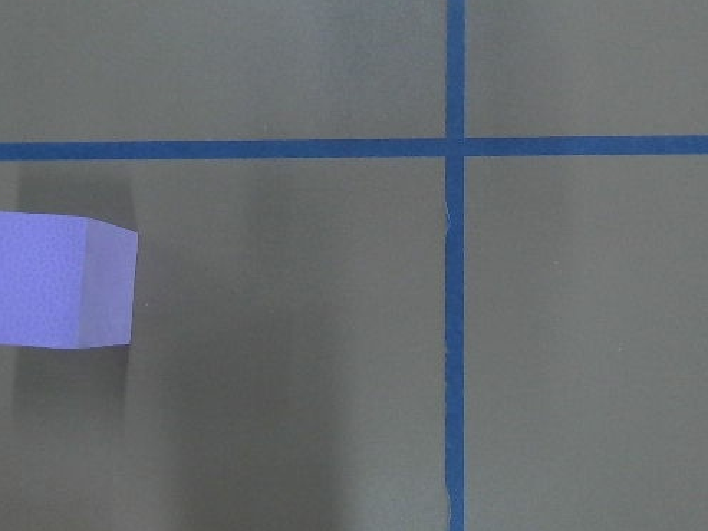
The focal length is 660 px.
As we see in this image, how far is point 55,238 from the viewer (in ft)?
0.997

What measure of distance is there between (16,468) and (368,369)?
19.9 centimetres

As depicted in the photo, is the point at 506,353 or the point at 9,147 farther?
the point at 9,147

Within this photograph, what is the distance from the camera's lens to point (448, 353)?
350 mm

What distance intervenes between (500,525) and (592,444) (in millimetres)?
64

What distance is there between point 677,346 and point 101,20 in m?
0.358

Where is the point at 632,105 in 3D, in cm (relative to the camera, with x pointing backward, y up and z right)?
(-35.1, 8.5, 14.8)

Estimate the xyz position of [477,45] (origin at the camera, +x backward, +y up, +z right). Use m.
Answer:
(-0.358, 0.119, 0.067)

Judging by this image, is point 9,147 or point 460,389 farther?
point 9,147

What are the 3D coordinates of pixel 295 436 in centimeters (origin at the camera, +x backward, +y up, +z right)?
(-35.2, -9.2, -3.1)

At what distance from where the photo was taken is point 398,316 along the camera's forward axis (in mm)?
353

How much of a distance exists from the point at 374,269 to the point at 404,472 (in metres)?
0.109

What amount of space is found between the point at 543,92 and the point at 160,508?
0.303 metres

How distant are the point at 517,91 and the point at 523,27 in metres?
0.034

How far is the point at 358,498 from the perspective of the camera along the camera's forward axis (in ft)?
1.142

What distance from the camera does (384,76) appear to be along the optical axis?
361 mm

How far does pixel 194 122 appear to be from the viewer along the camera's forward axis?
1.199 ft

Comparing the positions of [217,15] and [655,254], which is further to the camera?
[217,15]

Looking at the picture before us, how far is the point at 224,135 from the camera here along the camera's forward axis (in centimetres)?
36.4

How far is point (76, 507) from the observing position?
1.170ft

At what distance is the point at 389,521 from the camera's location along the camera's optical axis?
346 mm
